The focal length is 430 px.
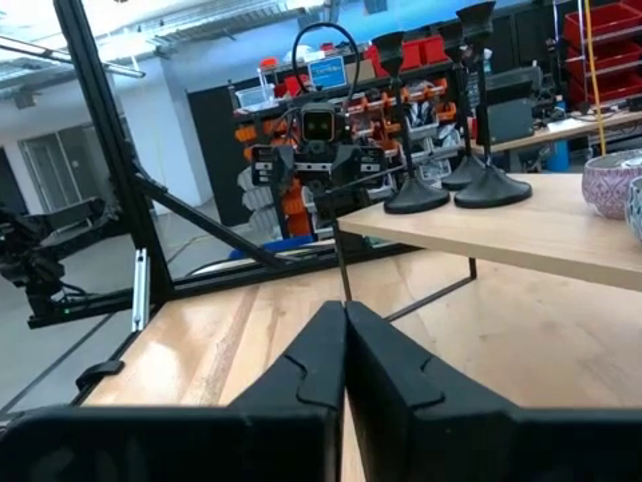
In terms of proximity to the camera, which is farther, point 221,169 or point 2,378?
point 221,169

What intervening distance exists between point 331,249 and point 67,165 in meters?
4.847

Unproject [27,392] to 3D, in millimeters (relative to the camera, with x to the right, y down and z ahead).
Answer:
(-1701, 879, 2385)

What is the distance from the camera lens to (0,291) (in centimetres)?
480.9

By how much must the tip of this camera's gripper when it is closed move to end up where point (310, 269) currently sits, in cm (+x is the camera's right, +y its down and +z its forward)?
(-2.4, 3.2, 66.6)

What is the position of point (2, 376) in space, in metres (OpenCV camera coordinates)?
(-2.081, 0.885, 2.676)

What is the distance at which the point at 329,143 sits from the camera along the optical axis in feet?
2.047

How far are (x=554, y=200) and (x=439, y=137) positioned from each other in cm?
201.3

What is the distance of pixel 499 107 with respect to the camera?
217.4 centimetres

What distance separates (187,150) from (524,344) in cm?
485.8

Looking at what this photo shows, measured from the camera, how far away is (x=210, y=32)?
14.744ft

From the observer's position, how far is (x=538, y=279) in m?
0.565

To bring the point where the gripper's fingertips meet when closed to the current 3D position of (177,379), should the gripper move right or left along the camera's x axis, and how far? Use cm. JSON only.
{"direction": "left", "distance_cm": 17.9}

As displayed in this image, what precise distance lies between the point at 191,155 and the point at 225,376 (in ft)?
15.474

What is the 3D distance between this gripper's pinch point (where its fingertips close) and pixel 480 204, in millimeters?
319

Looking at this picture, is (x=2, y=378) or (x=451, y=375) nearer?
(x=451, y=375)

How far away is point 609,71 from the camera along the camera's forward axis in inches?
154.94

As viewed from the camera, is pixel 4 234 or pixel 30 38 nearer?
pixel 4 234

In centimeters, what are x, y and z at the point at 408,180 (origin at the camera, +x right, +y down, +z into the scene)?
(9.1, -6.4, 45.8)

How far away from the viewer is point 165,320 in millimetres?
705

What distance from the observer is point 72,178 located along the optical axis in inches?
183.49

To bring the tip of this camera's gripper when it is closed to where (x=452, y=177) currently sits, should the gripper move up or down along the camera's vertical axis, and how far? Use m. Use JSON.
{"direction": "up", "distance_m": 0.090}

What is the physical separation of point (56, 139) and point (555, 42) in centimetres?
501.8

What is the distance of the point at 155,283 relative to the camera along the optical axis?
30.67 inches

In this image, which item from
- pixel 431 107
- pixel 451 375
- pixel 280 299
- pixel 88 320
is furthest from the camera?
pixel 88 320

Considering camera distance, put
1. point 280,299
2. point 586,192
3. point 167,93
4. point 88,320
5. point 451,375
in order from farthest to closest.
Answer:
point 167,93 → point 88,320 → point 280,299 → point 586,192 → point 451,375

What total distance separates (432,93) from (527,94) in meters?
0.457
